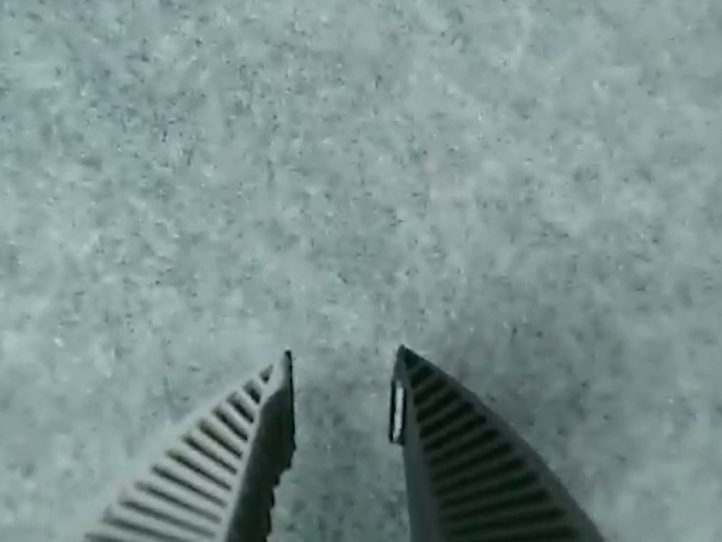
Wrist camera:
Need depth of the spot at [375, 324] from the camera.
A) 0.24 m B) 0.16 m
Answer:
B
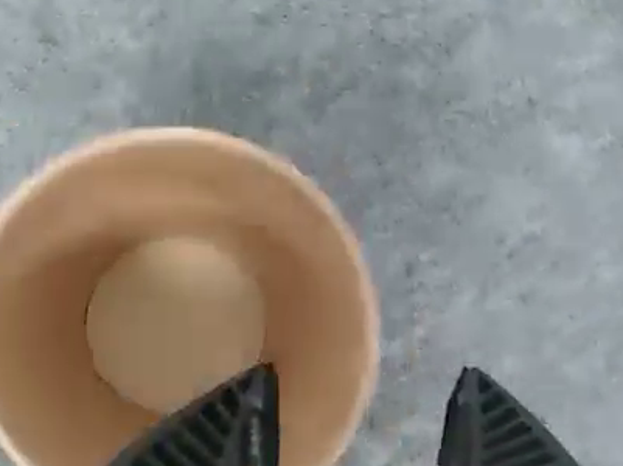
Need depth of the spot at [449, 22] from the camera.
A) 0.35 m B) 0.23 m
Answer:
B
